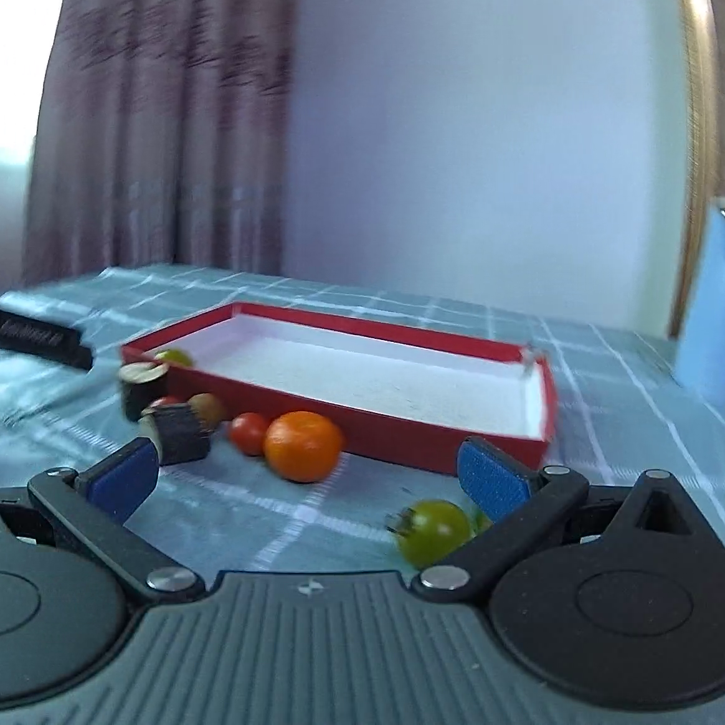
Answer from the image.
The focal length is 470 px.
Judging by the image, how wide do you think the orange is, in m? -> 0.043
Give me the direct distance from the orange at pixel (301,445) to the red tomato at pixel (246,433). Use m. -> 0.043
Please report the distance between the lens and the green tomato at pixel (430,529). Use m. -> 0.181
How far does the camera sit from the orange, in m? -> 0.249
checking depth order, the red tray or the red tomato at pixel (246,433) nearer the camera? -> red tomato
